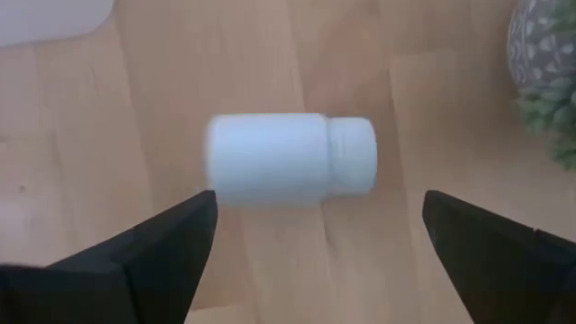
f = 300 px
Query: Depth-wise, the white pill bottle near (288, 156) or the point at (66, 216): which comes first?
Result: Going with the white pill bottle near (288, 156).
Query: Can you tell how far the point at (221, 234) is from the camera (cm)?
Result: Approximately 17.3 centimetres.
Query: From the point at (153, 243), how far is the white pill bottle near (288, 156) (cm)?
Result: roughly 6.1 centimetres
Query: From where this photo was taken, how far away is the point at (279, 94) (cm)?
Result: Looks like 16.6 centimetres.
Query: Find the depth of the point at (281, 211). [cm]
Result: 17.2 centimetres.
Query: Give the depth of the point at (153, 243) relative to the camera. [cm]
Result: Close to 7.0 centimetres.
